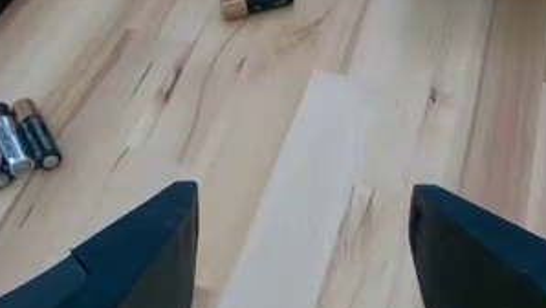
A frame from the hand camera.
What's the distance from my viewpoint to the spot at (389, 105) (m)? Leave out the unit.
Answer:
0.346
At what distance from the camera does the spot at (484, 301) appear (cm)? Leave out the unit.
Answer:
8.1
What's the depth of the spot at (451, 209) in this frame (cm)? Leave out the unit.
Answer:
9.3
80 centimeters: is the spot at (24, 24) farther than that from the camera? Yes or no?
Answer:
No.
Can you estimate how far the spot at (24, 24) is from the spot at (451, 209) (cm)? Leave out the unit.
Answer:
37.9
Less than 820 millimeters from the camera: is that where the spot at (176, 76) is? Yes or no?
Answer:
Yes.
